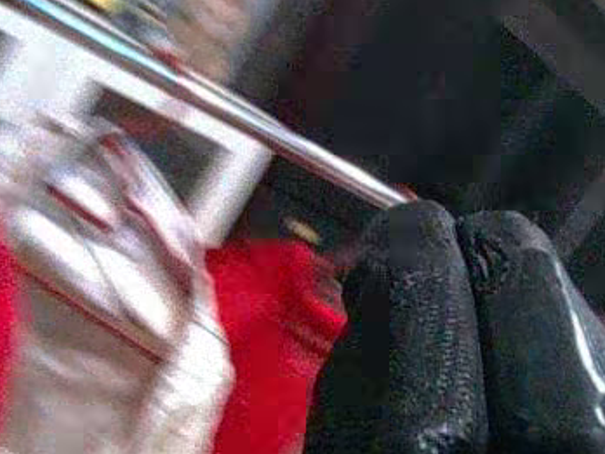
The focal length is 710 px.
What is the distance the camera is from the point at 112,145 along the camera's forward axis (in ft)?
1.831

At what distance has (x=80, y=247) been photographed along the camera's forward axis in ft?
1.872

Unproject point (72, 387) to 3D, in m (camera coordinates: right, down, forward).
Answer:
(-0.181, 0.127, 0.602)

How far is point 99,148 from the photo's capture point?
22.02 inches

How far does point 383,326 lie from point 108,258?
528mm

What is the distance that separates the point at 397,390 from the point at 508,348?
0.040 ft

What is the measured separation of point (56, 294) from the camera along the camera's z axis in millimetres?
563

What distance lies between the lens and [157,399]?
20.44 inches

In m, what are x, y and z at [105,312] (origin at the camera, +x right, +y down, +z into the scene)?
(-0.147, 0.064, 0.565)

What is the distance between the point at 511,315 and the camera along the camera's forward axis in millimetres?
67

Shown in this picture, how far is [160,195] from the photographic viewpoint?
0.570m

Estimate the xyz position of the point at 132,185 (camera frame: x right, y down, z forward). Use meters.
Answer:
(-0.128, -0.033, 0.565)

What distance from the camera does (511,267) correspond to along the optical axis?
7.1cm

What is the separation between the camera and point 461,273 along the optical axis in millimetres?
72
